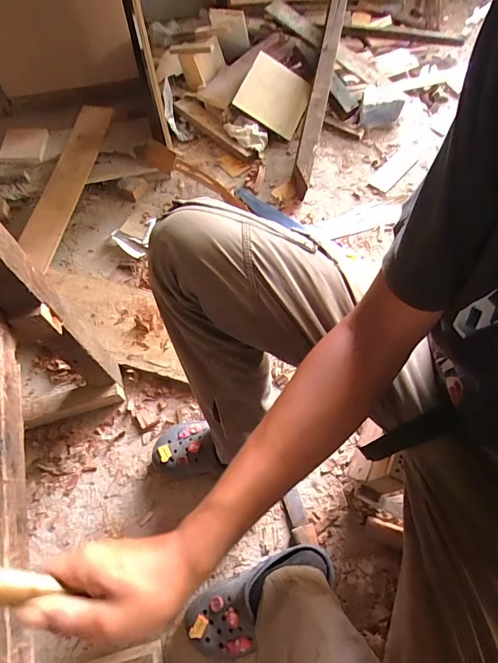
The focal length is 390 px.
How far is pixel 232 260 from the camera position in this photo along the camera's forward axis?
42.0 cm

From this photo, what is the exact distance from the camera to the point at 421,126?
4.147 feet

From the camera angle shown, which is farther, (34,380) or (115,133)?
(115,133)

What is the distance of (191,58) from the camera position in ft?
3.676

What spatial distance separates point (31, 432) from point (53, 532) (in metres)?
0.200

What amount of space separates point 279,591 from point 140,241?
2.745ft

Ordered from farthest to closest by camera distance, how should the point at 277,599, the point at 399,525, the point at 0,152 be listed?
the point at 0,152
the point at 399,525
the point at 277,599

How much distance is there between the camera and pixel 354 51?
1.260 metres

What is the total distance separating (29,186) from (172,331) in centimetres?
78.4

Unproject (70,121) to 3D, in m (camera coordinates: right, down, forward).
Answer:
(-0.598, -0.705, 1.293)

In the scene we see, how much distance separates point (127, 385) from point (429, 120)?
1265 millimetres

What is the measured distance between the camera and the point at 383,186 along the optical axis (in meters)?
1.095

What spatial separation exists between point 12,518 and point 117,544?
0.162 meters

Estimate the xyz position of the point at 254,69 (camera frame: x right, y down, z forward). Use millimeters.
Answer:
(16, -781, 1148)

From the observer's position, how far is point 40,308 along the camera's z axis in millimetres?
503

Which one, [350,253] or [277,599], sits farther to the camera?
[350,253]

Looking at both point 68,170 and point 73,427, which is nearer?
point 73,427

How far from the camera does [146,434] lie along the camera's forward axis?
786mm

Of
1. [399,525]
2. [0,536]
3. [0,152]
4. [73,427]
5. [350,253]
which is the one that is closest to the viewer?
[0,536]

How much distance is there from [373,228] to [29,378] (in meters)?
0.912

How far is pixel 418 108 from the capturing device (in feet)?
4.129

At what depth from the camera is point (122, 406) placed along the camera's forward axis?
803 mm

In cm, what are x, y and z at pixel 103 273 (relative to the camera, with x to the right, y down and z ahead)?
(-35.4, -14.2, 94.1)
